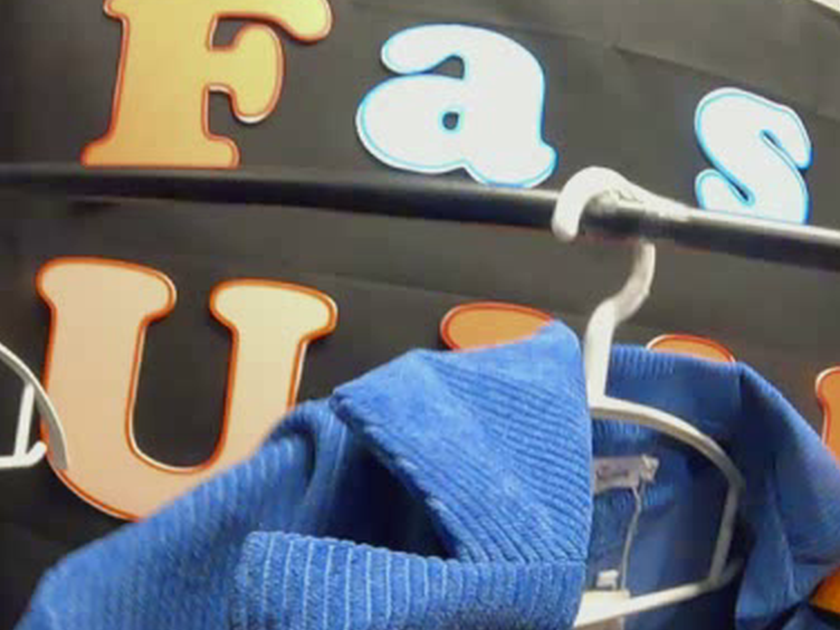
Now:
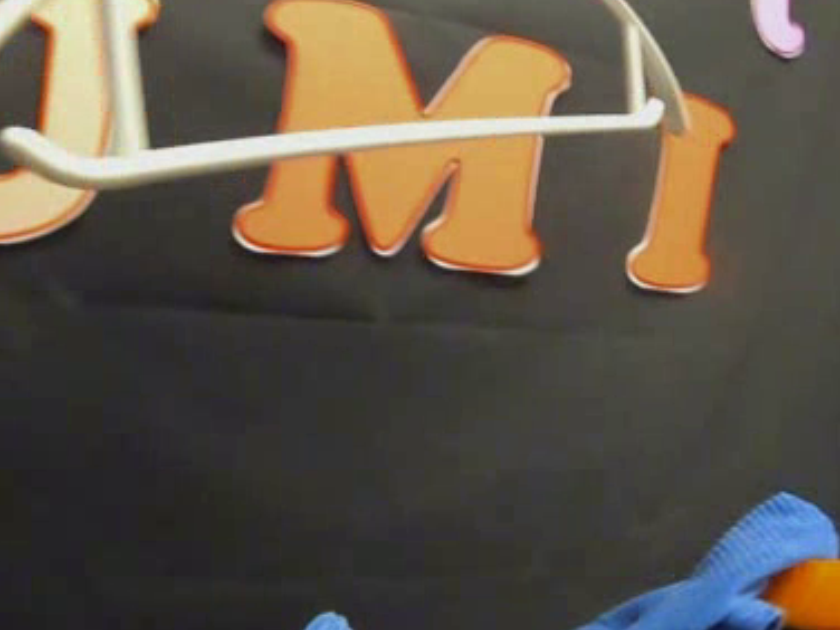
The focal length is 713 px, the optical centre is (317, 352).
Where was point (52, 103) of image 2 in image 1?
[235, 411]
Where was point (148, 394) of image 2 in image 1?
out of view
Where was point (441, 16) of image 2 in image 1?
hidden
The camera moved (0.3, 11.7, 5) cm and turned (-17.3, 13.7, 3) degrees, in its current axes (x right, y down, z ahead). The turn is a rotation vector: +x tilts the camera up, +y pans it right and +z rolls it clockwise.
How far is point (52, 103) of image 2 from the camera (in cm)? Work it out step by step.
Match in image 1: (235, 411)
Lens distortion: too large to triangulate
Depth ≈ 61.3 cm
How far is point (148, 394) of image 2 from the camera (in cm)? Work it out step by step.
Match in image 1: out of view, so can't triangulate
Depth ≈ 74.7 cm
